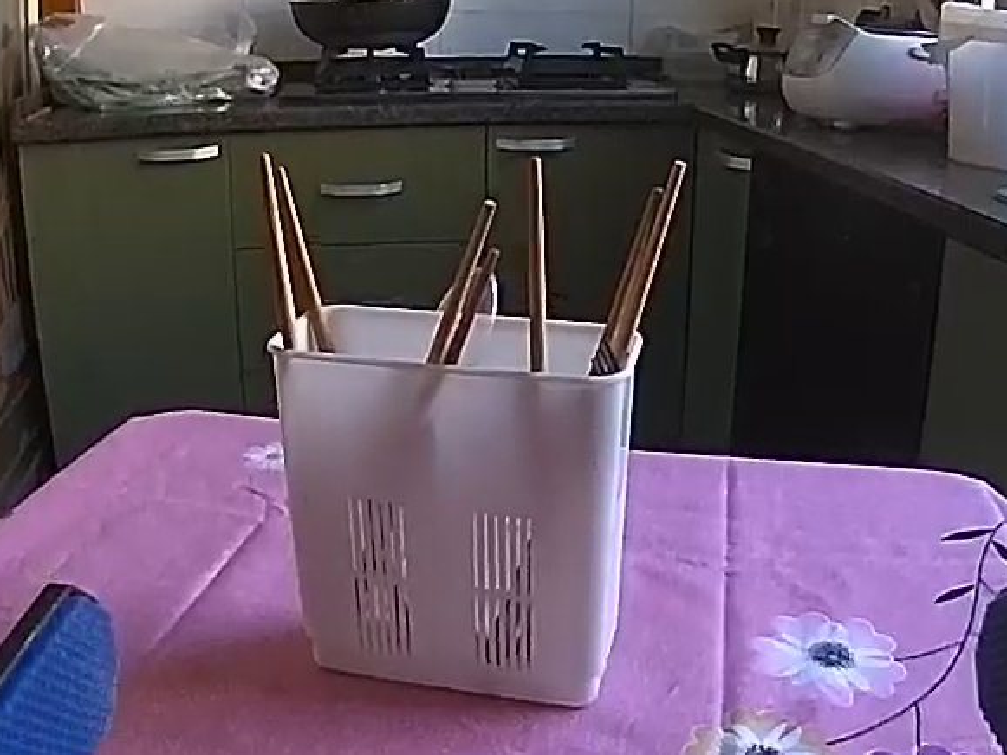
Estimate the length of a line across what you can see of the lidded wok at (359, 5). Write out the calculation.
Physical span ≈ 31.2 cm
Edges: (292, 9), (449, 2)
Span in pixels = sqrt((449 - 292)^2 + (9 - 2)^2) = 157 px
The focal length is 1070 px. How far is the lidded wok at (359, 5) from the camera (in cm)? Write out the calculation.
Depth = focal length * physical span / span in pixels = 1070 * 31.2 / 157 = 212.6 cm
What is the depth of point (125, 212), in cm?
186.1
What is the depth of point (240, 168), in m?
1.874
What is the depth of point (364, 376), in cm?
41.0
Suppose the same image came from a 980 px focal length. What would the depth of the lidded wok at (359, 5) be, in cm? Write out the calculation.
Depth = focal length * physical span / span in pixels = 980 * 31.2 / 157 = 194.8 cm
